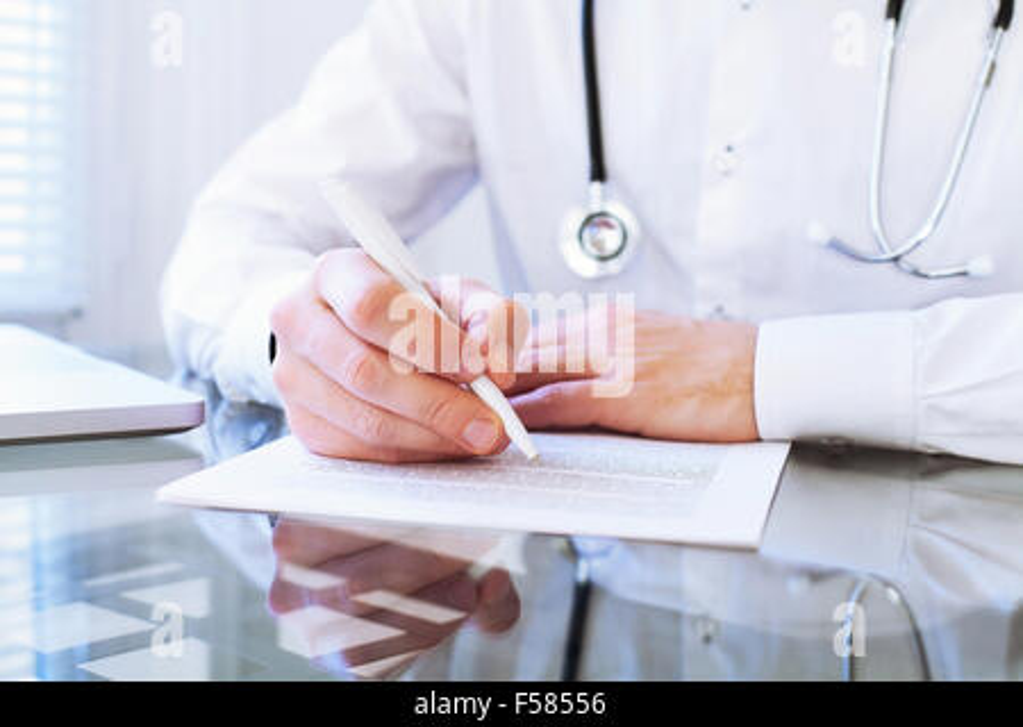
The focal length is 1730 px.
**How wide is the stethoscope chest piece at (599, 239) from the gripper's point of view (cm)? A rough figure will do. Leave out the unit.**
5

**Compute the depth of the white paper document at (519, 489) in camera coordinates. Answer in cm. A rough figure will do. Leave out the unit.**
69

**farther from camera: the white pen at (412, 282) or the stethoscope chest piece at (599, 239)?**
stethoscope chest piece

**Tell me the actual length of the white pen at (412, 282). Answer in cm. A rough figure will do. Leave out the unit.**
15

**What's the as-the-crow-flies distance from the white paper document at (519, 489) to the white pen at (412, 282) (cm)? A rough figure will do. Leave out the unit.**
11

